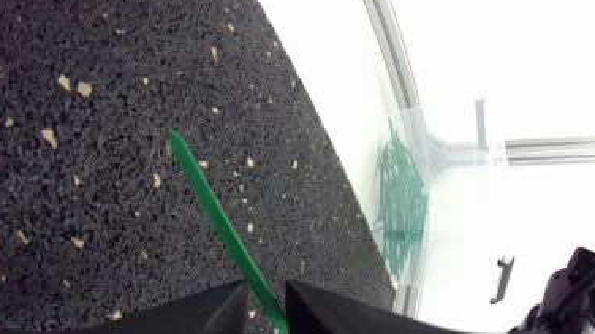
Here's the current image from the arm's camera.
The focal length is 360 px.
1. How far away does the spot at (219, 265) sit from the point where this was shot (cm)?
17.0 centimeters
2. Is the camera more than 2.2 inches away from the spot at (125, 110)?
Yes
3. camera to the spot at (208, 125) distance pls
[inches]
6.7 inches
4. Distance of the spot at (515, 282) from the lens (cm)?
55.1 centimeters
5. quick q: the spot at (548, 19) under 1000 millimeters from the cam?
Yes
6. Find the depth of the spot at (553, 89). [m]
0.576 meters
